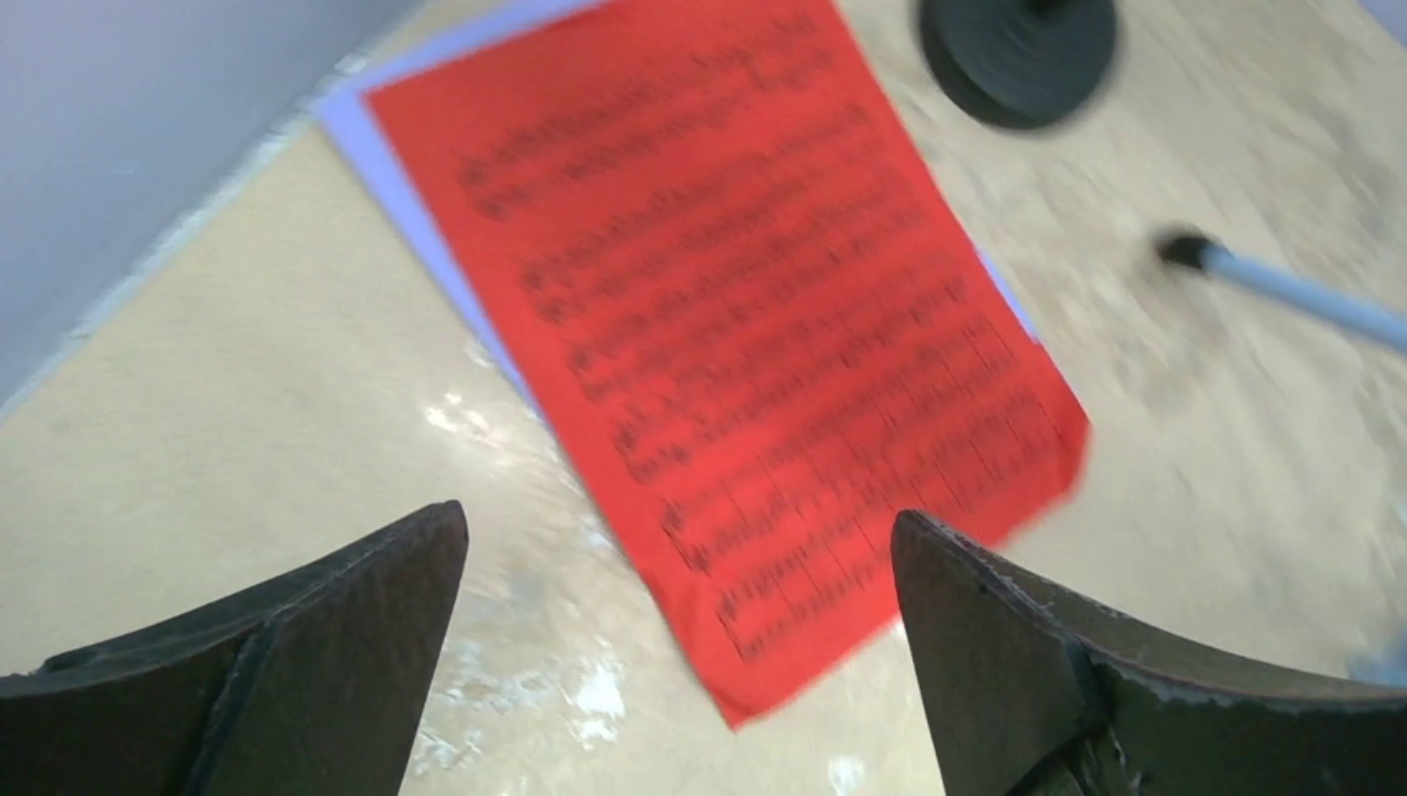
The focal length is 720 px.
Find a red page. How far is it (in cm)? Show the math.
Position in the image: (793, 382)
Opposite edges: (548, 415), (934, 187)
Span in pixels = √((934 − 548)² + (415 − 187)²) = 448 px
Physical span ≈ 20.7 cm
Distance = focal length × physical span ÷ span in pixels = 720 × 20.7 ÷ 448 = 33.3 cm
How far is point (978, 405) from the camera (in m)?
0.329
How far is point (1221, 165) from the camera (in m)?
0.381
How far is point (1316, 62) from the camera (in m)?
0.404
